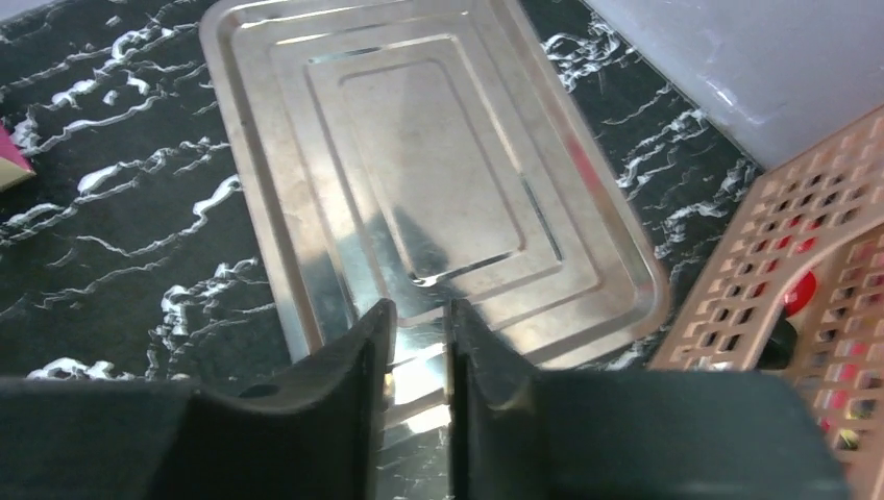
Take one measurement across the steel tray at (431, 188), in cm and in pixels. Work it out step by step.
Actual size: about 26.3 cm
Edges: (259, 243), (574, 108)
Size in the image = sqrt((574 - 259)^2 + (243 - 108)^2) = 343 px
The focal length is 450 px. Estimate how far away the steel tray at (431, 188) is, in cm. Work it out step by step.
Distance = focal length * actual size / size in the image = 450 * 26.3 / 343 = 34.5 cm
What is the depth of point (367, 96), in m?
0.346
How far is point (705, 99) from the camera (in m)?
0.402
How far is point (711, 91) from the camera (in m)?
0.402
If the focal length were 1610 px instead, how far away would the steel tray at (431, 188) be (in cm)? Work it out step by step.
Distance = focal length * actual size / size in the image = 1610 * 26.3 / 343 = 123.4 cm
